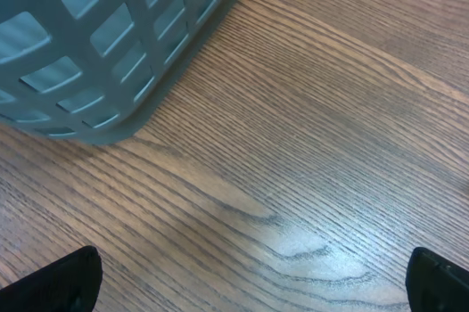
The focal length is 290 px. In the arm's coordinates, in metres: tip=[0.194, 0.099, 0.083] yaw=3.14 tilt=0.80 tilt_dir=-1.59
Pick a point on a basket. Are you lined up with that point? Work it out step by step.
Basket: pixel (39, 49)
Where the gripper would land if it went straight down: (245, 263)
Error right in the picture ≈ -0.074 m
Error up in the picture ≈ 0.070 m
Picture right, in the arm's axes = (cos(yaw), sin(yaw)) = (cos(3.14), sin(3.14)) = (-1.000, 0.002)
Picture up, in the arm's axes = (-sin(yaw), cos(yaw)) = (-0.002, -1.000)
Move = error right · picture right + error up · picture up = -0.074 · (-1.000, 0.002) + 0.070 · (-0.002, -1.000) = (0.074, -0.070) m
Target = tip + move = (0.194, 0.099) + (0.074, -0.070) = (0.268, 0.029) m
Distance to move = √(0.074² + (-0.070)²) = 0.102 m
Lined up (within 0.02 m)? 0.102 ≥ 0.02, so no
